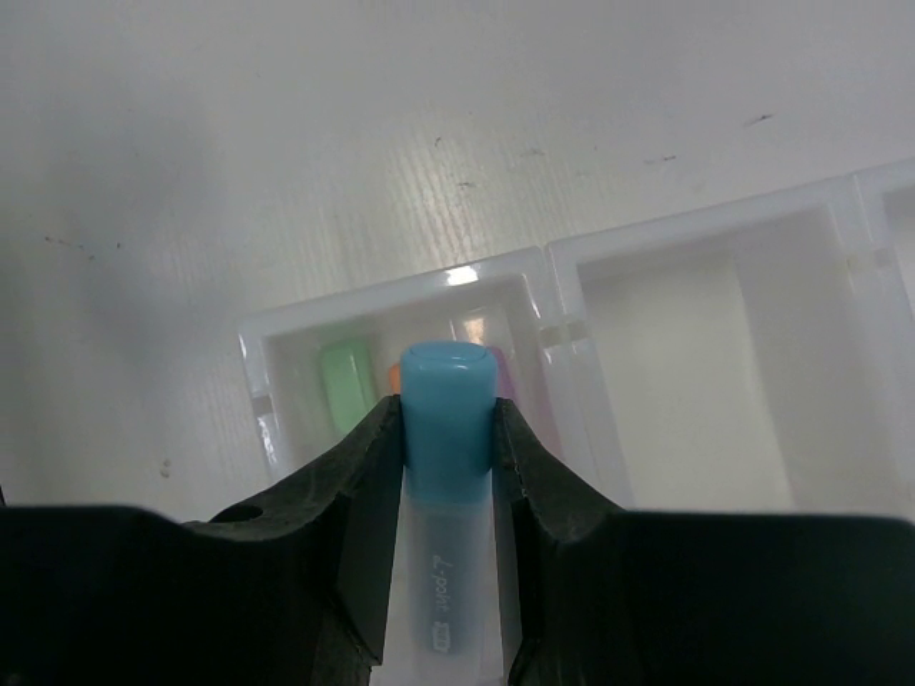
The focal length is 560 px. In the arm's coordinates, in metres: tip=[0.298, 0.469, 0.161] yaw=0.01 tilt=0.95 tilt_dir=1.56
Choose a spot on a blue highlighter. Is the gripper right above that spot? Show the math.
Blue highlighter: at (449, 378)
Going straight down, the gripper lands at: (448, 410)
Gap right in the image ≈ 0.001 m
Gap up in the image ≈ 0.009 m
Image right, in the arm's axes = (cos(yaw), sin(yaw)) = (cos(0.01), sin(0.01)) = (1.000, 0.010)
Image up, in the arm's axes = (-sin(yaw), cos(yaw)) = (-0.010, 1.000)
Move = gap right × image right + gap up × image up = 0.001 × (1.000, 0.010) + 0.009 × (-0.010, 1.000) = (0.001, 0.009) m
New position = tip + move = (0.298, 0.469) + (0.001, 0.009) = (0.299, 0.478) m
Distance to move = √(0.001² + 0.009²) = 0.009 m
Lined up (within 0.02 m)? 0.009 < 0.02, so yes
